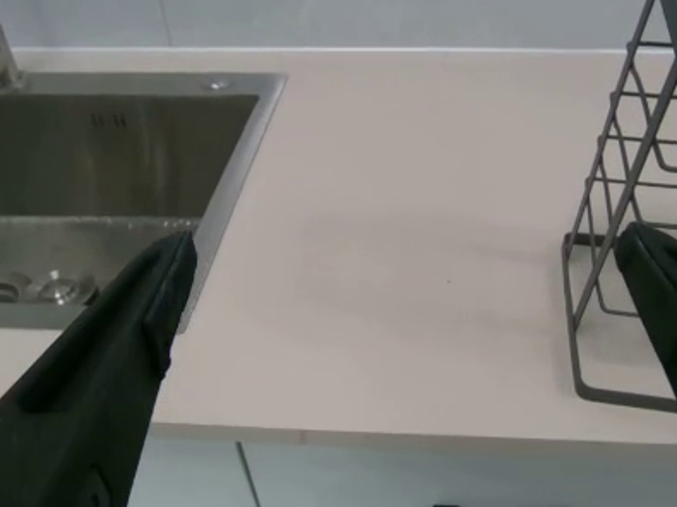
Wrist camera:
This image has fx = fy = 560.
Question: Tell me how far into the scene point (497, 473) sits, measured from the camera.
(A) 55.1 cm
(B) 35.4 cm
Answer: B

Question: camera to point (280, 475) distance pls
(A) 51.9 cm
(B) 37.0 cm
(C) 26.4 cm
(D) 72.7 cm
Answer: B

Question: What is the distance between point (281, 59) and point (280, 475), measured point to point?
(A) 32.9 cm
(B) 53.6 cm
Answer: B

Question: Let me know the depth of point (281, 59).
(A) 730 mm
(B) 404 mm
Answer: A

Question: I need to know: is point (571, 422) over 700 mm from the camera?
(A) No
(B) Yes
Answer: A

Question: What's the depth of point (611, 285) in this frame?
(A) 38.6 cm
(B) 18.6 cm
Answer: A

